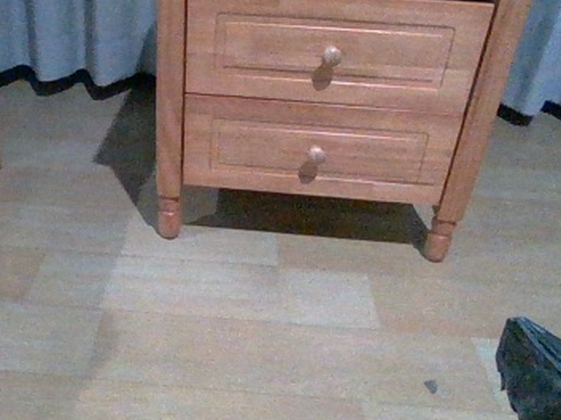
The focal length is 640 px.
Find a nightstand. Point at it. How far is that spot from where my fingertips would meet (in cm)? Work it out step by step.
Where the fingertips would meet: pixel (242, 338), depth ≈ 10.2 cm
Nightstand: pixel (340, 21), depth ≈ 76.6 cm
Ahead = object depth − fingertip depth = 76.6 − 10.2 = 66.4 cm
Right of the fingertips ≈ 17.7 cm
Down from the fingertips ≈ -24.3 cm
Distance = √(ahead² + right² + down²) = √(66.4² + 17.7² + (-24.3)²) = 72.9 cm
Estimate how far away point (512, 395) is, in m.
0.097
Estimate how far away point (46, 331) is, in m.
0.803
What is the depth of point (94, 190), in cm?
110.2
